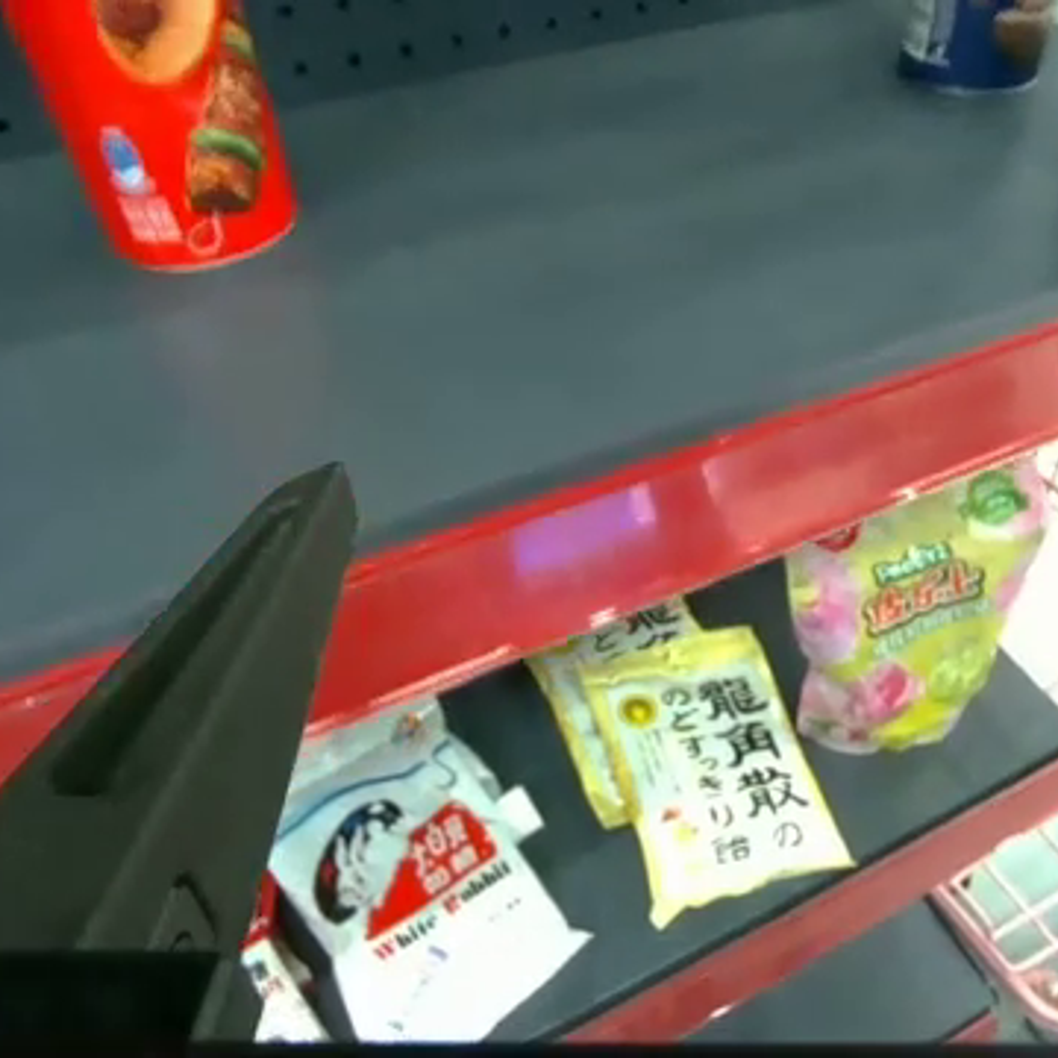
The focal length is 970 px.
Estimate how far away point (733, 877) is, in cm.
58.8
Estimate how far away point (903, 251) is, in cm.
33.3
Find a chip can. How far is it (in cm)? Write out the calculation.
Pixel: (971, 54)
Opposite edges: (903, 47), (1044, 47)
Size in the image = 1044 − 903 = 141 px
Actual size ≈ 6.0 cm
Depth = focal length × actual size ÷ size in the image = 970 × 6.0 ÷ 141 = 41.3 cm
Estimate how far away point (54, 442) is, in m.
0.27
